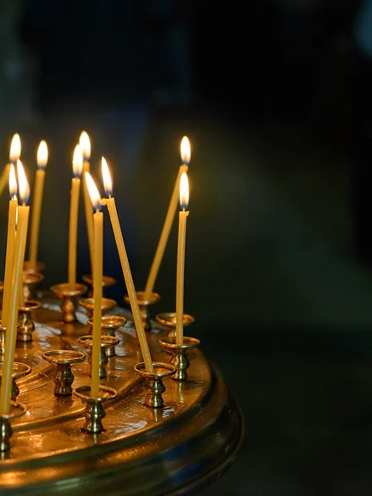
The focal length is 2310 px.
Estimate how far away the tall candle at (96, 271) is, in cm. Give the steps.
Endpoints: (91, 176), (97, 397)
Real span ≈ 18.0 cm
Span in pixels = √((97 − 91)² + (397 − 176)²) = 221 px
Depth = focal length × real span ÷ span in pixels = 2310 × 18.0 ÷ 221 = 188.1 cm
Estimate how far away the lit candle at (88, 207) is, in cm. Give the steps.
Endpoints: (86, 132), (91, 269)
Real span ≈ 13.1 cm
Span in pixels = √((91 − 86)² + (269 − 132)²) = 137 px
Depth = focal length × real span ÷ span in pixels = 2310 × 13.1 ÷ 137 = 220.9 cm
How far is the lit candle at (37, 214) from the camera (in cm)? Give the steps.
Endpoints: (44, 140), (32, 271)
Real span ≈ 13.3 cm
Span in pixels = √((44 − 32)² + (271 − 140)²) = 132 px
Depth = focal length × real span ÷ span in pixels = 2310 × 13.3 ÷ 132 = 232.8 cm
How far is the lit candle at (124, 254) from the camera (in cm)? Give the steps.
Endpoints: (101, 160), (146, 370)
Real span ≈ 18.2 cm
Span in pixels = √((146 − 101)² + (370 − 160)²) = 215 px
Depth = focal length × real span ÷ span in pixels = 2310 × 18.2 ÷ 215 = 195.5 cm
